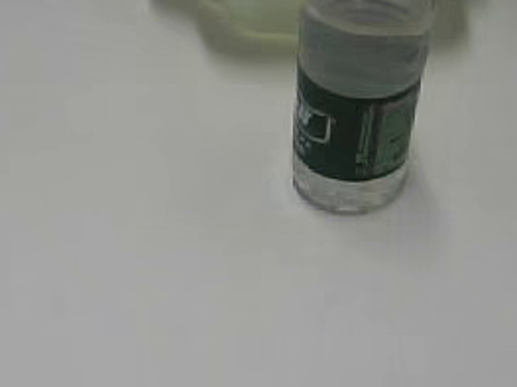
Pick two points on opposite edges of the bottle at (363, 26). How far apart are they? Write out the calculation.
Real size: about 5.6 cm
Opposite edges: (301, 16), (429, 38)
Size in the image = sqrt((429 - 301)^2 + (38 - 16)^2) = 130 px
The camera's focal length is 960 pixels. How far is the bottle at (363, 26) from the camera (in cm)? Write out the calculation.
Depth = focal length * real size / size in the image = 960 * 5.6 / 130 = 41.4 cm
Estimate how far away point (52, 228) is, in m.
0.479
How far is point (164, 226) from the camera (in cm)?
48.2
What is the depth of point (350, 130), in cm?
44.5
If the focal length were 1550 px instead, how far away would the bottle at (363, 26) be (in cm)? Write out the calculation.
Depth = focal length * real size / size in the image = 1550 * 5.6 / 130 = 66.8 cm
